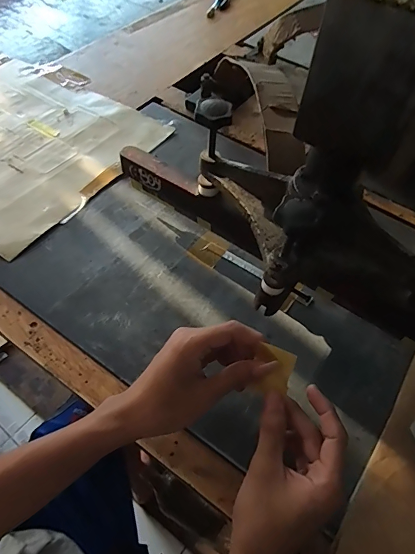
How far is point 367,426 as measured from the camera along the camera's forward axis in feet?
1.216

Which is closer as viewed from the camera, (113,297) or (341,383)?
(341,383)

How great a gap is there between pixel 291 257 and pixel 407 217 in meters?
0.322

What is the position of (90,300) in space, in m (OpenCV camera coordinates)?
(-0.133, 0.026, 0.436)

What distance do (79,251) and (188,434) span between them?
10.03 inches

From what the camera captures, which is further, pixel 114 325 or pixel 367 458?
pixel 114 325

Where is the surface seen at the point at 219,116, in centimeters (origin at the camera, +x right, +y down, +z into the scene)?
(1.1, -13.9, 32.9)

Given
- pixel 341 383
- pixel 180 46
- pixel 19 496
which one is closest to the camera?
pixel 19 496

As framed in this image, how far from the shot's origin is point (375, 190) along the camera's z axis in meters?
0.549

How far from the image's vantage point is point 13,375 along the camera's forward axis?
1.249 m

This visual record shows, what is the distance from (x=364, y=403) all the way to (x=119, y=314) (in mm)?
277

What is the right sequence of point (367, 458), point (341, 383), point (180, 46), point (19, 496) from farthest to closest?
1. point (180, 46)
2. point (341, 383)
3. point (367, 458)
4. point (19, 496)

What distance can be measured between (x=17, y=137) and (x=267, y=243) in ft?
1.522

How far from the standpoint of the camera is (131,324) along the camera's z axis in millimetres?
422

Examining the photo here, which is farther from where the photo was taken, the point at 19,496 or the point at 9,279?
the point at 9,279

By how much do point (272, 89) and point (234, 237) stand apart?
7.16 inches

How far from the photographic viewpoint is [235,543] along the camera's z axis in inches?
11.05

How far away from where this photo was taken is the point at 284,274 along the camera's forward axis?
0.329 m

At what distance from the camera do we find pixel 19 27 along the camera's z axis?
32.40 inches

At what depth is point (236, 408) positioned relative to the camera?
1.240ft

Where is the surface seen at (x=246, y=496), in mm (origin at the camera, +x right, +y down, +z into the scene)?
(30, 168, 290)

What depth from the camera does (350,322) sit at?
0.435 metres

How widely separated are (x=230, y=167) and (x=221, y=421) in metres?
0.249
